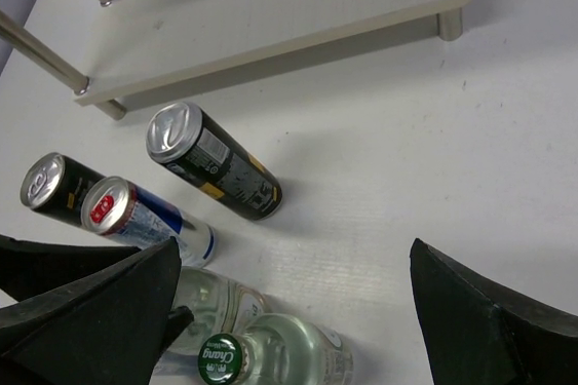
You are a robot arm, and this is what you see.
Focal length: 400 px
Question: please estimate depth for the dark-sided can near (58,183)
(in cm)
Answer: 34.6 centimeters

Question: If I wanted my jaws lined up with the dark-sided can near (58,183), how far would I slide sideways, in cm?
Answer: left 21.2 centimeters

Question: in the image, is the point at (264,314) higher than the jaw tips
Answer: no

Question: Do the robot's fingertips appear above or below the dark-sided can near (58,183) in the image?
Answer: below

